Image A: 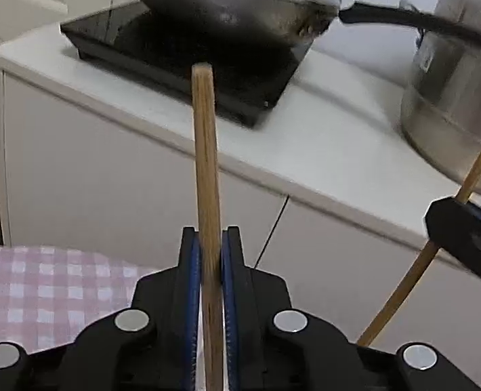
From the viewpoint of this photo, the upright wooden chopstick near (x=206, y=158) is 4.6 inches away.
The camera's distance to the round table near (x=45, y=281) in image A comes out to 12.0 inches.
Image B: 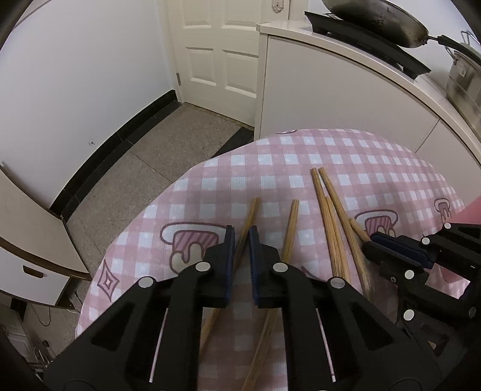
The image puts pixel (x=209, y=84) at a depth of 43.4 inches.
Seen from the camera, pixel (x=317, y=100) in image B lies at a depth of 13.1 inches.
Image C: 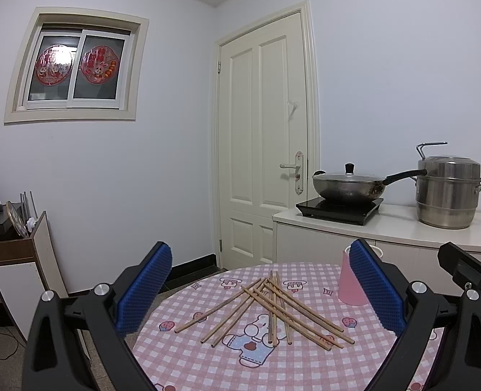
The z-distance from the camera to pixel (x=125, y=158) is 54.8 inches.
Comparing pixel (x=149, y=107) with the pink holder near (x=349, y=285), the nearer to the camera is the pink holder near (x=349, y=285).
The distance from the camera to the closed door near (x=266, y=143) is 56.0 inches.
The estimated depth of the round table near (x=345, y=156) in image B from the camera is 6.4 inches.
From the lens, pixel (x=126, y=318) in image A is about 3.2 inches away.
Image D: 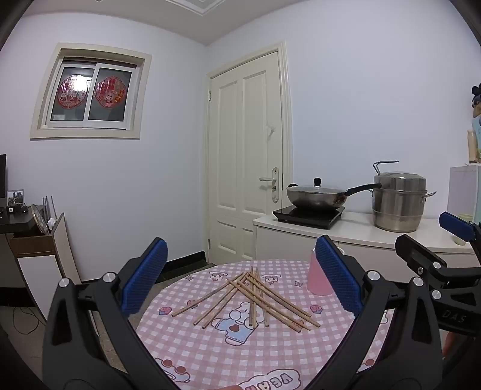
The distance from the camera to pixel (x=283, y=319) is 11.3 inches.
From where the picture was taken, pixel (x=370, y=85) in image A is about 28.3 inches away.
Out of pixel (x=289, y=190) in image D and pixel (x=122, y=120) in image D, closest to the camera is pixel (x=289, y=190) in image D.
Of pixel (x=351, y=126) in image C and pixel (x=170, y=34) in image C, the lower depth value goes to pixel (x=351, y=126) in image C.
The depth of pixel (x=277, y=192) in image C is 55.8 inches.
